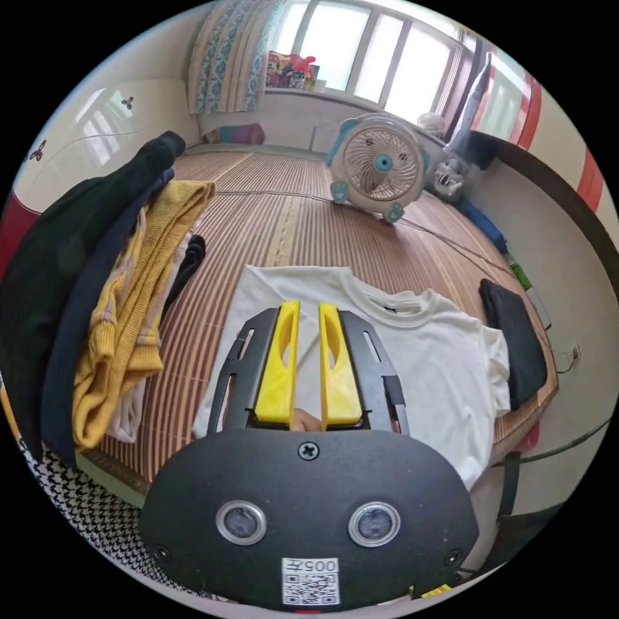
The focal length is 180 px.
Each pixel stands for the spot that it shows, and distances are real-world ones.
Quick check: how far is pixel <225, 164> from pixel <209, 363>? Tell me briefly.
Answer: ~909 millimetres
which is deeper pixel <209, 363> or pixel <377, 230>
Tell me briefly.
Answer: That's pixel <377, 230>.
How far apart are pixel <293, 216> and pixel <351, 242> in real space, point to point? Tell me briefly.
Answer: I'd say 153 millimetres.
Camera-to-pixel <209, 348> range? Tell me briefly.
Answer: Looks like 205 millimetres.
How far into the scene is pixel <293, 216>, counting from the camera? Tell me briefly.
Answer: Roughly 397 millimetres from the viewpoint.
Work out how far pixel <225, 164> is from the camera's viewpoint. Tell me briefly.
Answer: 619 millimetres from the camera.
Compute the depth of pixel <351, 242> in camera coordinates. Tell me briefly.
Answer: Looks like 383 millimetres.
